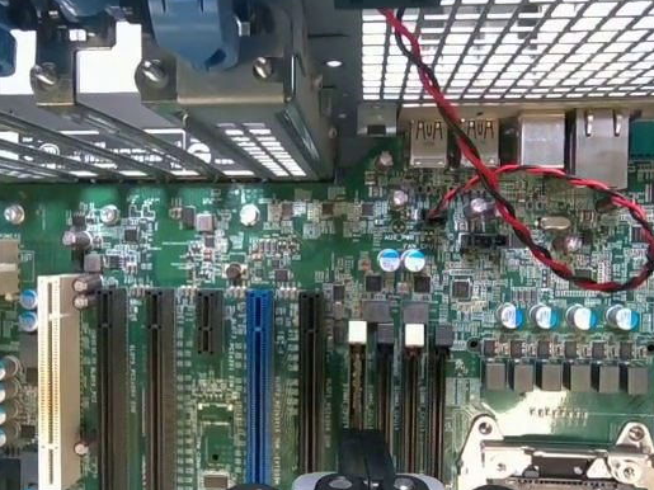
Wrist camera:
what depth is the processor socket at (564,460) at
0.191 metres
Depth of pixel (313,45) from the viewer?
0.112 metres
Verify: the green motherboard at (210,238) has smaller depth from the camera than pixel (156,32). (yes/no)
no
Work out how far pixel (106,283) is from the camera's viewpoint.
0.205 metres
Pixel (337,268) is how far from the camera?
0.199 metres
